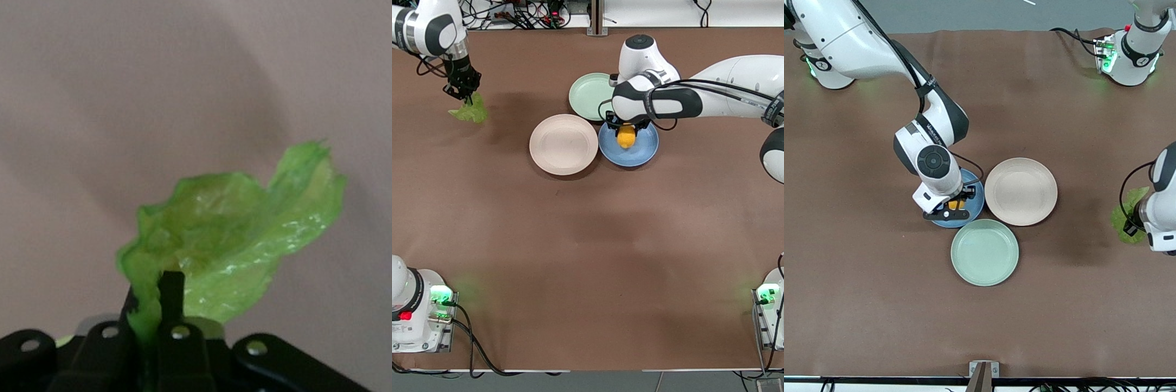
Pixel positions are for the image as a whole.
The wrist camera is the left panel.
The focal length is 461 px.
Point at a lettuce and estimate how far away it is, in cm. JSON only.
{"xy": [236, 237], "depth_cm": 15.8}
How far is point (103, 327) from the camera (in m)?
0.12
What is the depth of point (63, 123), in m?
0.26
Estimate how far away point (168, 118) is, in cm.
24.6
